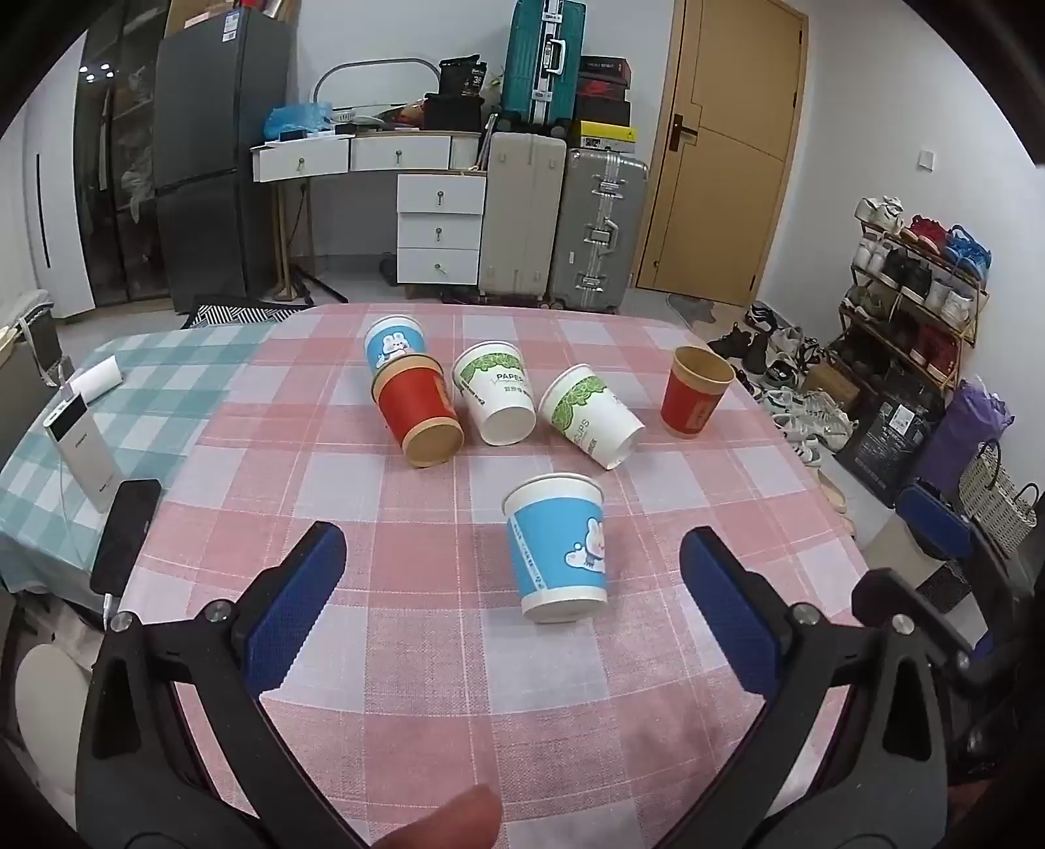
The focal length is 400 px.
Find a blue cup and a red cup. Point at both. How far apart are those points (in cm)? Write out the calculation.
Blue cup: at (556, 541), depth ~ 24.1 cm
Red cup: at (698, 381), depth ~ 38.5 cm
Gap across the image ~ 19.9 cm
Depth gap = 38.5 - 24.1 = 14.4 cm
Distance = sqrt(gap across the image**2 + depth gap**2) = sqrt(19.9**2 + 14.4**2) = 24.6 cm
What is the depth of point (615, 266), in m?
1.675
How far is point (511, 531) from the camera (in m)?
0.265
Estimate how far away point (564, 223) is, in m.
1.566
